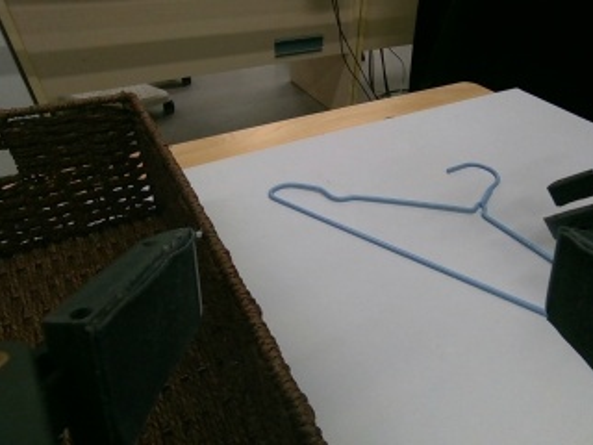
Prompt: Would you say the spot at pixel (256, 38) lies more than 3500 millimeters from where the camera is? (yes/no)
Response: No

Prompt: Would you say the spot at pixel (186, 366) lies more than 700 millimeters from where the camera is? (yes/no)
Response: No

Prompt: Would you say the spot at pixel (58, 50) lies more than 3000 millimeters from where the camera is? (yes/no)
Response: No

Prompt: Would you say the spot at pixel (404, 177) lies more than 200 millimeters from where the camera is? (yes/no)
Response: Yes

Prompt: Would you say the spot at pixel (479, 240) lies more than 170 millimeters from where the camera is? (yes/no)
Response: Yes

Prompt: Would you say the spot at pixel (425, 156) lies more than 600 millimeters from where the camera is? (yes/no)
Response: No

